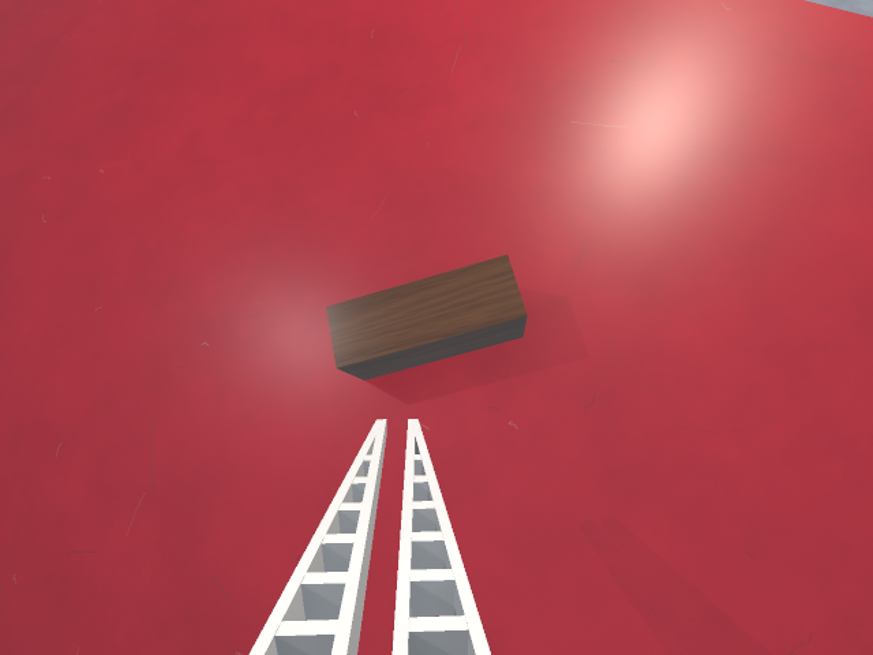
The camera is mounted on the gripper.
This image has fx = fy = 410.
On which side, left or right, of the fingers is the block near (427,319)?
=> right
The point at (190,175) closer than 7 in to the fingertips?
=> no
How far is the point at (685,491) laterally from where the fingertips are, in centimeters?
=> right 15.1 cm
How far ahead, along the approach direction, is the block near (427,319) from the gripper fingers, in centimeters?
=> 8.0 cm
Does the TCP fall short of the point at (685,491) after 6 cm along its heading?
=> no
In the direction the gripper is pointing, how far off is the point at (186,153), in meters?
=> 0.248 m
